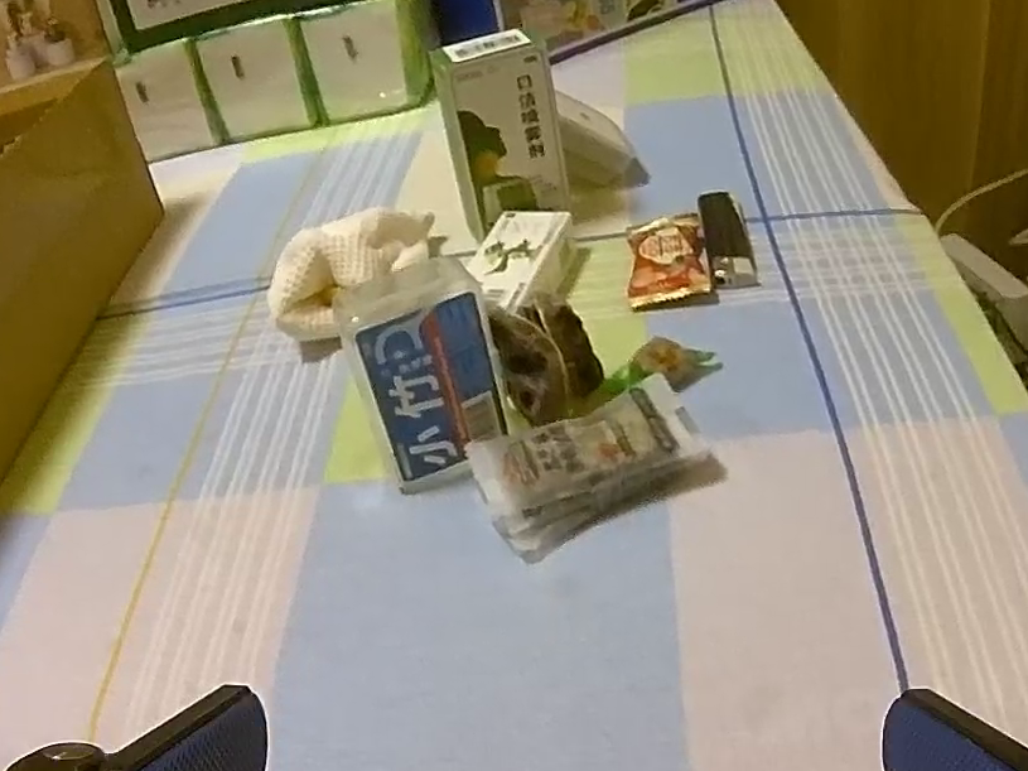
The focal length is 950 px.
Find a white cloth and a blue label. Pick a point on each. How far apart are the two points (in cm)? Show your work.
White cloth: pixel (342, 254), depth ≈ 45.9 cm
Blue label: pixel (426, 362), depth ≈ 36.1 cm
Offset in the image plane ≈ 9.0 cm
Depth offset = 45.9 − 36.1 = 9.8 cm
Total distance = √(offset in the image plane² + depth offset²) = √(9.0² + 9.8²) = 13.3 cm
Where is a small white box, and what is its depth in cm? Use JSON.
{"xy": [251, 66], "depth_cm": 64.9}
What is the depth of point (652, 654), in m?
0.325
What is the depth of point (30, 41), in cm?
64.1
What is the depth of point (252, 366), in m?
0.484
